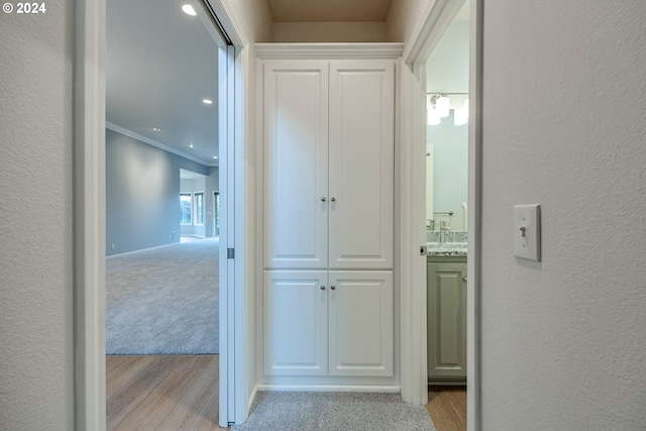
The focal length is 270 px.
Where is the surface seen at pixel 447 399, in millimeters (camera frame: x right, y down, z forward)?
(799, 1177, 1733)

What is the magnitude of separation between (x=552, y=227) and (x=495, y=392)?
1.59 ft

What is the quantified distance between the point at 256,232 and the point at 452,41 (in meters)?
1.99

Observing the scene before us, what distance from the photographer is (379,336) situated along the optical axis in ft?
5.72

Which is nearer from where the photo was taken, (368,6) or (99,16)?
(99,16)

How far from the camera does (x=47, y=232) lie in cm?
50

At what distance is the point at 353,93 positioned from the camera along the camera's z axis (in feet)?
5.67

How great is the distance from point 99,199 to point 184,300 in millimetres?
3327

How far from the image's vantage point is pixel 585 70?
473 millimetres

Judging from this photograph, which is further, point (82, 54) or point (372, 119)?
point (372, 119)

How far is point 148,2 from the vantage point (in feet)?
7.20

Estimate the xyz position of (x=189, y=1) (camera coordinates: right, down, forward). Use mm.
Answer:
(-536, -858, 1085)

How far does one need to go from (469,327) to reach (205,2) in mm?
1635

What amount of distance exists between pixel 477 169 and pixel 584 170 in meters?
0.30

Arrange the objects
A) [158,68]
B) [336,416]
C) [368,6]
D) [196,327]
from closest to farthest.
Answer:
1. [336,416]
2. [368,6]
3. [196,327]
4. [158,68]

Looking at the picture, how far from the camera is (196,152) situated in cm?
871

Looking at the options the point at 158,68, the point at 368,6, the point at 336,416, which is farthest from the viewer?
the point at 158,68

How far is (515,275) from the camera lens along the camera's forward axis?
25.8 inches

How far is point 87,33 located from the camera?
1.77 feet

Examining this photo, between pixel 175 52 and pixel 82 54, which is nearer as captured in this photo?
pixel 82 54

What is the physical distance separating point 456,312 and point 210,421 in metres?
1.64

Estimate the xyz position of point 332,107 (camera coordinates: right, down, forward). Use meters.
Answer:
(0.06, -0.69, 1.73)

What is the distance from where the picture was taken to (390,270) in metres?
1.75
